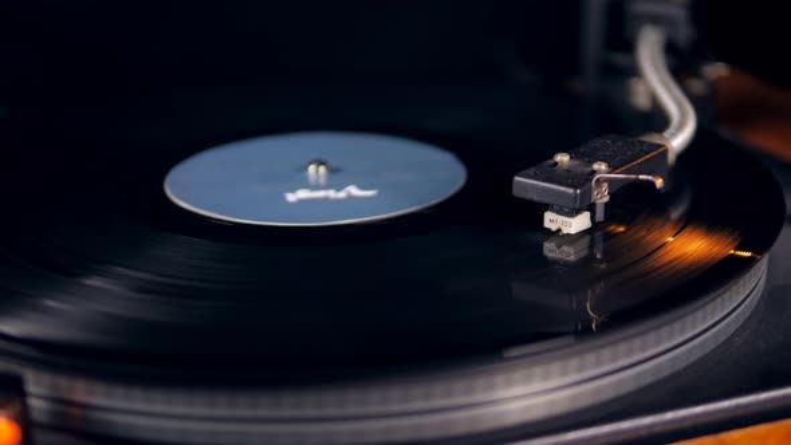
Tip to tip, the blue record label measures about 100 mm.
